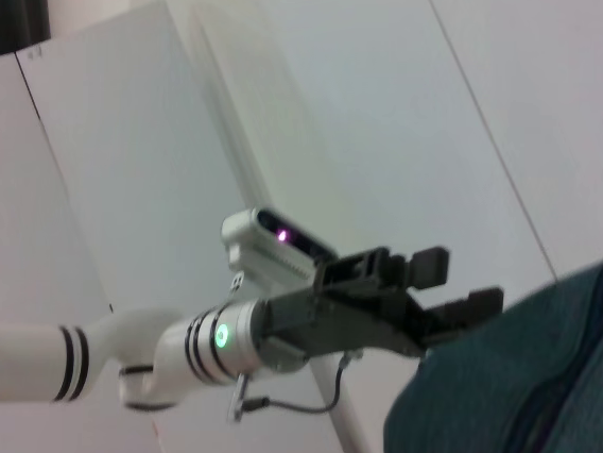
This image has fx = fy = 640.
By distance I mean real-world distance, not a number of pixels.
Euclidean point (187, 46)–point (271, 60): 43.6 cm
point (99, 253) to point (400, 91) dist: 79.9 cm
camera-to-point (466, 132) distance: 72.4 cm
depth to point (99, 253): 134.3 cm
